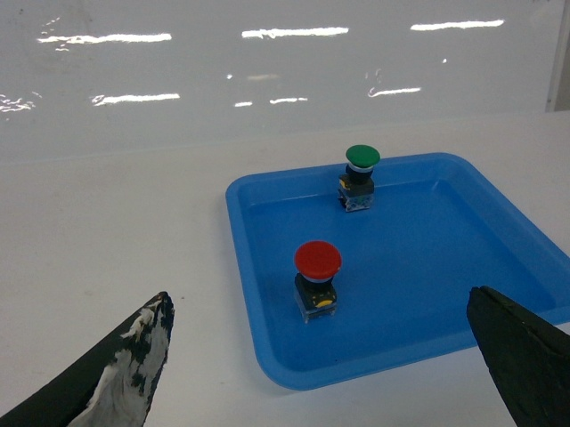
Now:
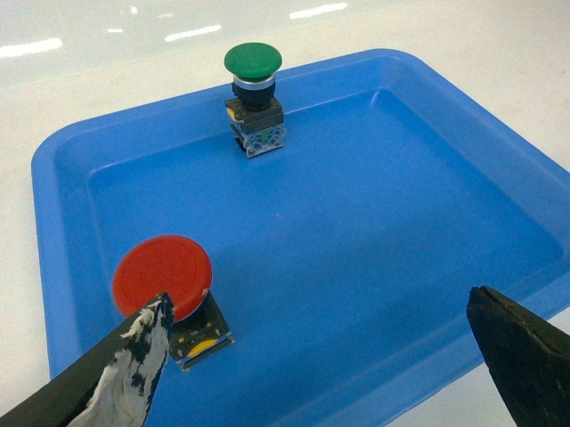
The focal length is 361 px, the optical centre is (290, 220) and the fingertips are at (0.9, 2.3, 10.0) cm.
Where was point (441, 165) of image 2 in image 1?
[477, 235]
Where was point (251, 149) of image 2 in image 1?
[349, 206]
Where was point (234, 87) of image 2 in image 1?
[348, 169]
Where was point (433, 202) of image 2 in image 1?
[467, 258]
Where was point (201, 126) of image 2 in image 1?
[316, 188]
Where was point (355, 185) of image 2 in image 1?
[415, 238]
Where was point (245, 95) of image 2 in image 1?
[354, 174]
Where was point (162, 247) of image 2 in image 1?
[317, 246]
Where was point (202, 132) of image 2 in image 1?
[316, 192]
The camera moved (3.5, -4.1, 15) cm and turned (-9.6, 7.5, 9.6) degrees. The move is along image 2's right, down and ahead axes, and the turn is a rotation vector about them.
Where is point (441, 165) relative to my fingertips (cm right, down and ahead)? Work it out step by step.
Match in image 1: (477, 235)
Lens distortion: small
Without the rotation = (477, 235) rotated by (9.6, -7.5, -9.6) degrees = (418, 149)
Disparity in x = 418 - 441 = -23 px
Pixels from centre = 418 - 290 = 128 px
Depth = (focal length · move right - pixels from centre · move ahead) / disparity = (361 · 3.5 - 128 · 15) / (-23) = (1263.5 - 1920) / (-23) = -656.5 / (-23) = 28.5 cm
Right of the camera = (x - centre x) · depth / focal length = (441 - 290) · 28.5 / 361 = 11.9 cm
Down from the camera = (y - centre y) · depth / focal length = (165 - 220) · 28.5 / 361 = -4.3 cm
Offset = (right, down, depth) - fingertips = (11.9, -4.3, 28.5) - (0.9, 2.3, 10.0) = (11.0, -6.6, 18.5) cm
If I closed now, would that point be between the fingertips? no
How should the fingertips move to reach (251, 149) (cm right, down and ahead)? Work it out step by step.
Match in image 1: (349, 206)
Lens distortion: small
Without the rotation = (349, 206) rotated by (9.6, -7.5, -9.6) degrees = (294, 139)
Disparity in x = 294 - 251 = 43 px
Pixels from centre = 294 - 290 = 4 px
Depth = (focal length · move right - pixels from centre · move ahead) / disparity = (361 · 3.5 - 4 · 15) / 43 = (1263.5 - 60) / 43 = 1203.5 / 43 = 28.0 cm
Right of the camera = (x - centre x) · depth / focal length = (251 - 290) · 28.0 / 361 = -3.0 cm
Down from the camera = (y - centre y) · depth / focal length = (149 - 220) · 28.0 / 361 = -5.5 cm
Offset = (right, down, depth) - fingertips = (-3.0, -5.5, 28.0) - (0.9, 2.3, 10.0) = (-3.9, -7.8, 18.0) cm
If I closed now, would that point be between the fingertips? no
